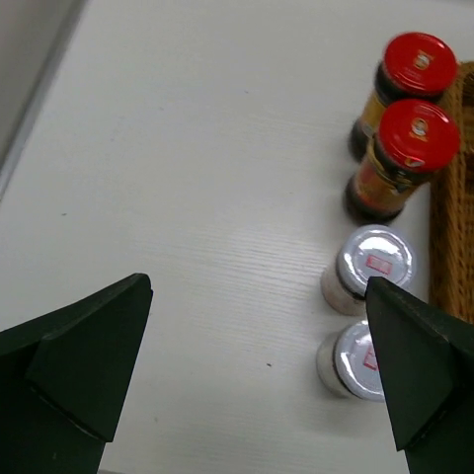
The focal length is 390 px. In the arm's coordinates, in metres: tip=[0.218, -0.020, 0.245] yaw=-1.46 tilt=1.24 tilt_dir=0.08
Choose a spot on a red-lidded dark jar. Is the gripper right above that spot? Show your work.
Red-lidded dark jar: at (417, 68)
Spot straight below the gripper: (242, 344)
Offset right in the picture ≈ 0.140 m
Offset up in the picture ≈ 0.217 m
Picture right, in the arm's axes = (cos(yaw), sin(yaw)) = (cos(-1.46), sin(-1.46)) = (0.111, -0.994)
Picture up, in the arm's axes = (-sin(yaw), cos(yaw)) = (0.994, 0.111)
Move = offset right × picture right + offset up × picture up = 0.140 × (0.111, -0.994) + 0.217 × (0.994, 0.111) = (0.231, -0.115) m
New position = tip + move = (0.218, -0.020) + (0.231, -0.115) = (0.449, -0.135) m
Distance to move = √(0.231² + (-0.115)²) = 0.258 m
Lined up (within 0.02 m)? 0.258 ≥ 0.02, so no
